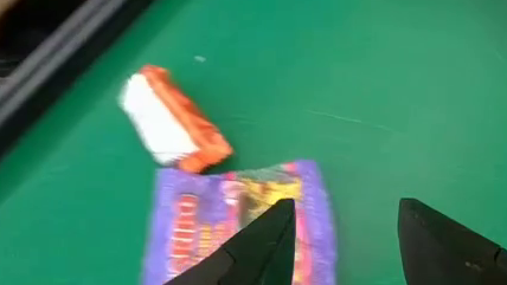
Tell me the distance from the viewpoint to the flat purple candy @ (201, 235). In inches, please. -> Approx. 7in
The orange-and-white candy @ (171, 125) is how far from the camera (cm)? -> Approx. 20cm
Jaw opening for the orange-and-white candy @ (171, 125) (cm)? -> Approx. 3cm
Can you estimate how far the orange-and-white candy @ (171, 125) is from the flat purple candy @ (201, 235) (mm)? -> Approx. 58mm
